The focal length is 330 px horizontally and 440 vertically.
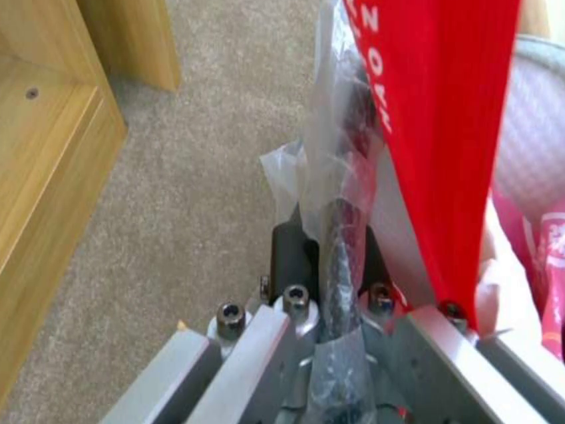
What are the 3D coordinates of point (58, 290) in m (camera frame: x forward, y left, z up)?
(0.404, 0.281, -0.074)

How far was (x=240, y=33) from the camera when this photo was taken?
0.583 metres

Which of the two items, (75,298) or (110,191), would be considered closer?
(75,298)

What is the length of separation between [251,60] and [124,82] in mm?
211

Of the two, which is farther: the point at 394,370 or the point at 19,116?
the point at 19,116

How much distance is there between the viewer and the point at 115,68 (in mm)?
536

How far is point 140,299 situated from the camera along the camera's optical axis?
408 mm

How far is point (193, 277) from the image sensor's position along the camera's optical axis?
0.424 metres

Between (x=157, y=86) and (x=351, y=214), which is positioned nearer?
(x=351, y=214)

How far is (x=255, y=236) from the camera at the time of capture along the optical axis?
0.451 m

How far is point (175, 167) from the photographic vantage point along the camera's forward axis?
0.483 meters

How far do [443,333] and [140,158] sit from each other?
48.4 centimetres

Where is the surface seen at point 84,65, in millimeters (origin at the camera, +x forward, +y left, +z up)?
(402, 245, 136)

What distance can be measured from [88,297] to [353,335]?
40.9 cm

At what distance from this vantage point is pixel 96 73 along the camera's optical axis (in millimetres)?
414

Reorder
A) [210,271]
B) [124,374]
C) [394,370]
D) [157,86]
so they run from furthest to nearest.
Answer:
[157,86] → [210,271] → [124,374] → [394,370]

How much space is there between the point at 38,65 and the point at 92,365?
29.3cm

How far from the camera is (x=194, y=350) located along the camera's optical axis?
0.079m

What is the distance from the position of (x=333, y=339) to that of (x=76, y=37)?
0.421 m

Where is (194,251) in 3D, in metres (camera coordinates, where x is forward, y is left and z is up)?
(0.437, 0.118, -0.040)

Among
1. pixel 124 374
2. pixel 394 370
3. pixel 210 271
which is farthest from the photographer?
pixel 210 271

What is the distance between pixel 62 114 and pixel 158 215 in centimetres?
14.4

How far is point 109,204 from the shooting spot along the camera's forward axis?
454 millimetres
